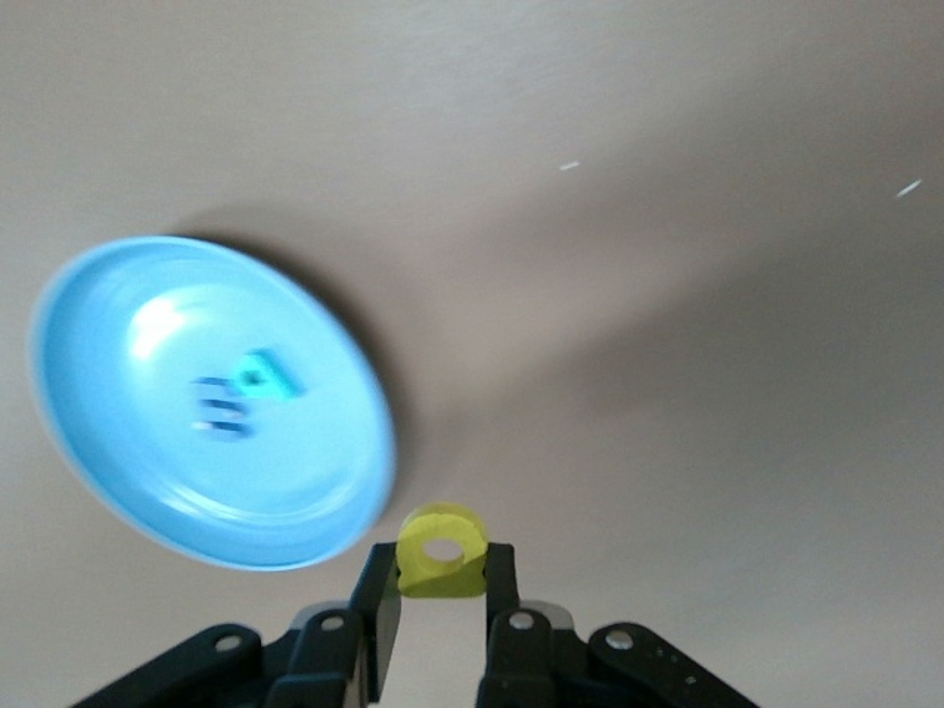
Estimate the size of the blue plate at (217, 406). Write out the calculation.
Actual span: about 19.8 cm
Edges: (46, 292), (380, 514)
Apparent span = sqrt((380 - 46)^2 + (514 - 292)^2) = 401 px
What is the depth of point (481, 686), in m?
0.091
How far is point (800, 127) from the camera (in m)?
0.216
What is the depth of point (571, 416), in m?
0.284
